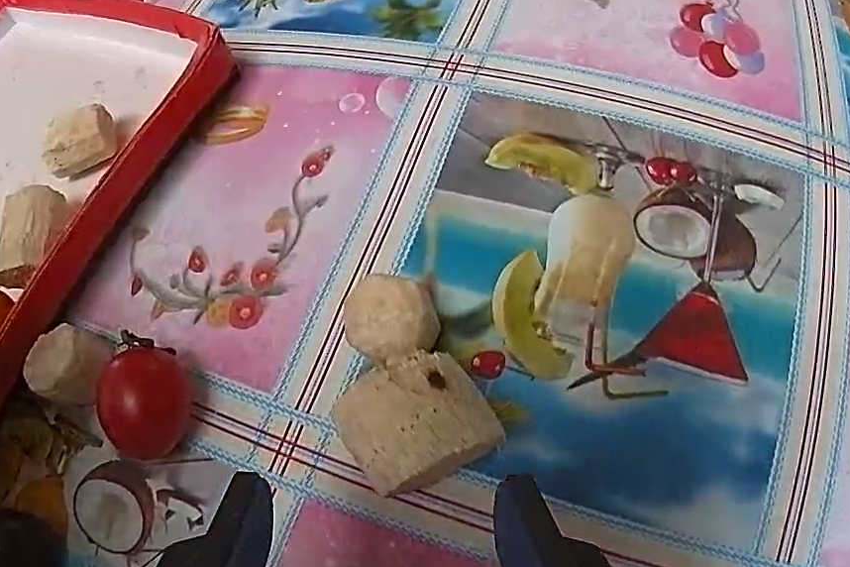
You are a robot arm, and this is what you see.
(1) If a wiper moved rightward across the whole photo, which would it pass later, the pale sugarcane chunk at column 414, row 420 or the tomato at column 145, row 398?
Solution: the pale sugarcane chunk
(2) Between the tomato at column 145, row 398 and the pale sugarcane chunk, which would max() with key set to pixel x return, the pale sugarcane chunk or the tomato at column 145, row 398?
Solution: the pale sugarcane chunk
